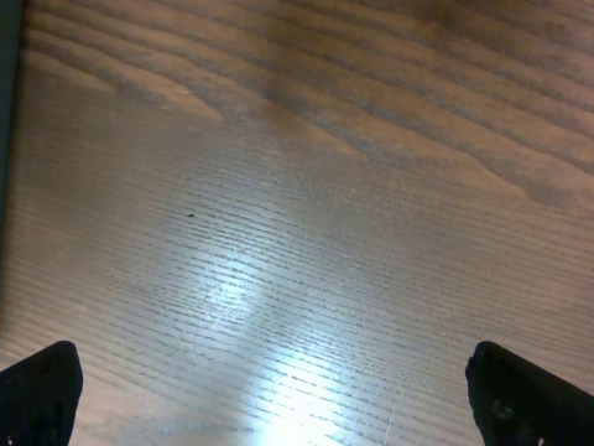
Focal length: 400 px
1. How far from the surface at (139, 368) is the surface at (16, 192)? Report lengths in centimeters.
13.0 centimetres
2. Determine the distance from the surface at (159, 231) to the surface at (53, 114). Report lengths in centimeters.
8.6 centimetres
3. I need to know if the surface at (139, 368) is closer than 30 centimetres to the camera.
Yes
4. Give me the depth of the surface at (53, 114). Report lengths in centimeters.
21.3 centimetres
